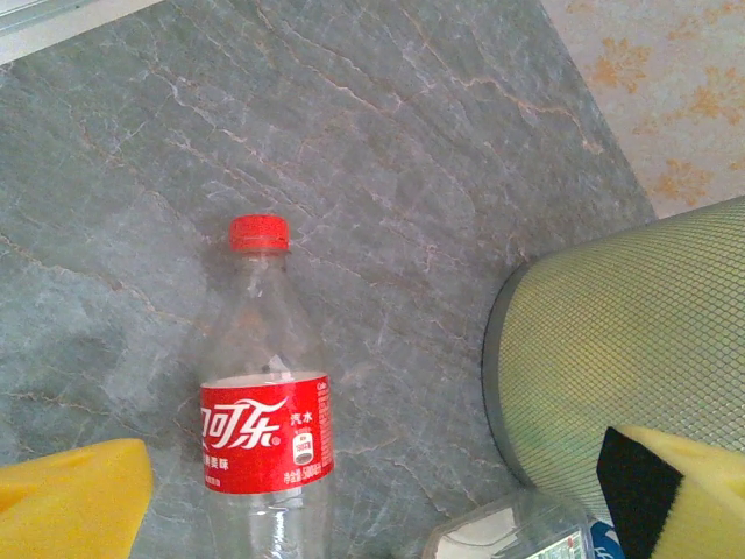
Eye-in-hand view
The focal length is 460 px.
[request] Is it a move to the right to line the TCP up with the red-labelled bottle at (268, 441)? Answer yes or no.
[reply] no
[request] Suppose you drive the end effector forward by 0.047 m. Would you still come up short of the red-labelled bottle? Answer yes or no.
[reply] yes
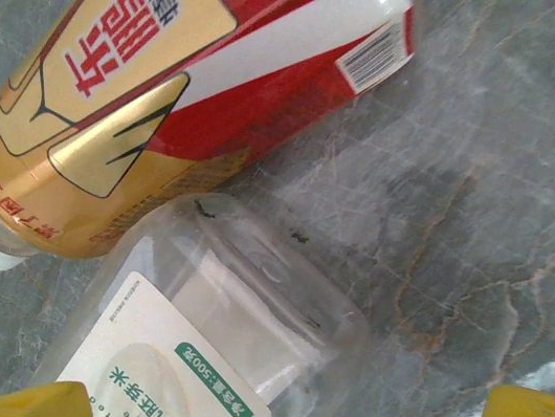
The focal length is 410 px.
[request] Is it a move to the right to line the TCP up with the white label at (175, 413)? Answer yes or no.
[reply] no
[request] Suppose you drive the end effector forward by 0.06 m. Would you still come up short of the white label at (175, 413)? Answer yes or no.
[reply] no
